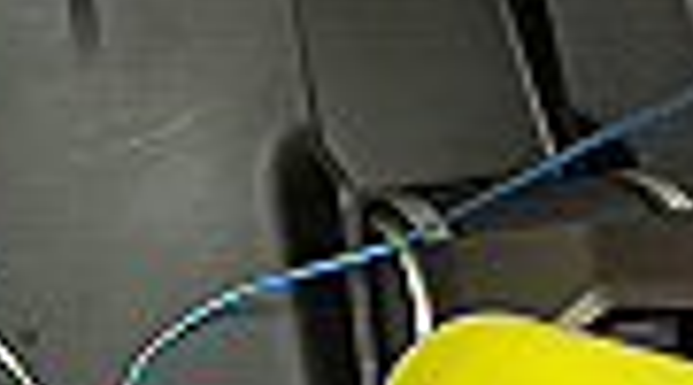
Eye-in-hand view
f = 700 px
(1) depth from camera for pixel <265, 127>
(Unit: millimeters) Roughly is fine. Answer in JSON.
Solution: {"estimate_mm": 424}
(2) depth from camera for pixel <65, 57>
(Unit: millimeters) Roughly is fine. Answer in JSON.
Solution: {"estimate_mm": 397}
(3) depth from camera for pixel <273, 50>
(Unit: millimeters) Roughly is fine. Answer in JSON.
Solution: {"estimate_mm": 439}
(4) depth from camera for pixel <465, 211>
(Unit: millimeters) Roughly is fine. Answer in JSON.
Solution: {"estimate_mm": 364}
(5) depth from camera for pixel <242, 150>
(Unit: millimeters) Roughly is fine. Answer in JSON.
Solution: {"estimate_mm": 415}
